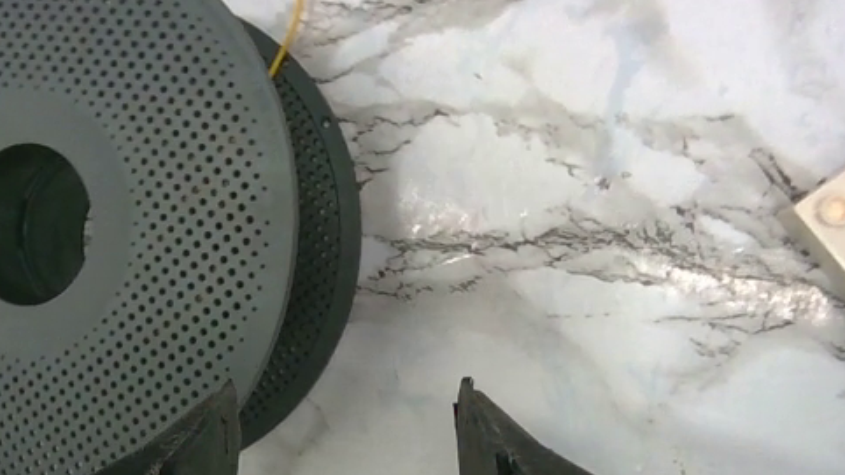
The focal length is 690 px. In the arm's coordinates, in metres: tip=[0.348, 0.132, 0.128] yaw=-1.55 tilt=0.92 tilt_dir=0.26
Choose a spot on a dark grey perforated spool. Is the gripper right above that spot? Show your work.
Dark grey perforated spool: at (67, 39)
Where the gripper would land: (446, 373)
Error right in the image ~ -0.112 m
Error up in the image ~ 0.112 m
Image right, in the arm's axes = (cos(yaw), sin(yaw)) = (cos(-1.55), sin(-1.55)) = (0.021, -1.000)
Image up, in the arm's axes = (-sin(yaw), cos(yaw)) = (1.000, 0.021)
Move = error right * image right + error up * image up = -0.112 * (0.021, -1.000) + 0.112 * (1.000, 0.021) = (0.110, 0.114) m
New position = tip + move = (0.348, 0.132) + (0.110, 0.114) = (0.458, 0.246) m
Distance to move = sqrt(0.110**2 + 0.114**2) = 0.158 m
Lined up (within 0.02 m)? 0.158 >= 0.02, so no
